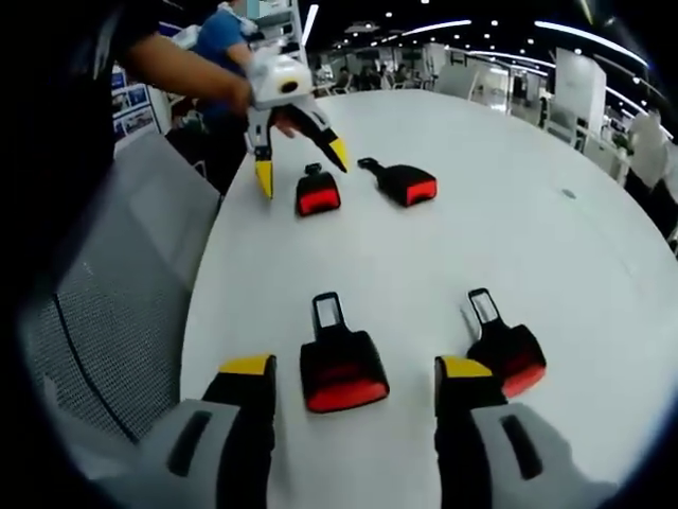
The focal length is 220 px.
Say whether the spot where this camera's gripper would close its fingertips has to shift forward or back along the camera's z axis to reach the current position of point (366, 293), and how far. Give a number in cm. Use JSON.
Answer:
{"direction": "forward", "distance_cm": 5.8}

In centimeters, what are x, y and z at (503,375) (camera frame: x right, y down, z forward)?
(9.2, 6.8, 9.4)

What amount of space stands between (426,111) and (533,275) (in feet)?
2.41

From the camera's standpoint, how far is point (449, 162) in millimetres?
333

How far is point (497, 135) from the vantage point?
45.9 centimetres

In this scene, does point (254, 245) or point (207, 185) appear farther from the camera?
point (207, 185)

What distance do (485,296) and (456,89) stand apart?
162.8cm

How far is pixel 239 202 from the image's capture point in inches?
12.88

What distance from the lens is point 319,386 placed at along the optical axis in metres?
0.11

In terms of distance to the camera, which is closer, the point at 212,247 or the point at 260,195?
the point at 212,247

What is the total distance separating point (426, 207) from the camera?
25.2 cm

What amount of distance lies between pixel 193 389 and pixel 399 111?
2.884 ft

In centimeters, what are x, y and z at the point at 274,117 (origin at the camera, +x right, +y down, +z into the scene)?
(-10.4, -20.4, 26.2)

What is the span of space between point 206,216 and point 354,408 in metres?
0.34

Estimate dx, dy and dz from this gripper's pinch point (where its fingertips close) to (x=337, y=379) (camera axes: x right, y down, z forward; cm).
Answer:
(-1.0, 0.5, -1.3)

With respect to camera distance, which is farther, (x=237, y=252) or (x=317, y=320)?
(x=237, y=252)

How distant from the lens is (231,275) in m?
0.22

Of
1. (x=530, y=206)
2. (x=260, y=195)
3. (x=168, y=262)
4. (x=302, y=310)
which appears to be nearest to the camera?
(x=302, y=310)

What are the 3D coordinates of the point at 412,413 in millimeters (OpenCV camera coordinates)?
(42, 99, 115)

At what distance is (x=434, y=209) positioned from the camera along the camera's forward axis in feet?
0.81

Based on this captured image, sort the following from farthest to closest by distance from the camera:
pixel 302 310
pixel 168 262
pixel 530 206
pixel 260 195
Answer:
pixel 260 195 > pixel 530 206 > pixel 168 262 > pixel 302 310

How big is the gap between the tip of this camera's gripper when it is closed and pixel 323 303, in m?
0.06

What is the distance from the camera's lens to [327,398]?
108 millimetres

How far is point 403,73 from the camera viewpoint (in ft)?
12.92

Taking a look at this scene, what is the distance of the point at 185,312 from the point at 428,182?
315 millimetres

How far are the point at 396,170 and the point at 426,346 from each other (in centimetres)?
21.3

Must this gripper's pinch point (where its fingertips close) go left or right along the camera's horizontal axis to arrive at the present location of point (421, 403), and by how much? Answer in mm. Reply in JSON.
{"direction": "right", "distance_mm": 44}
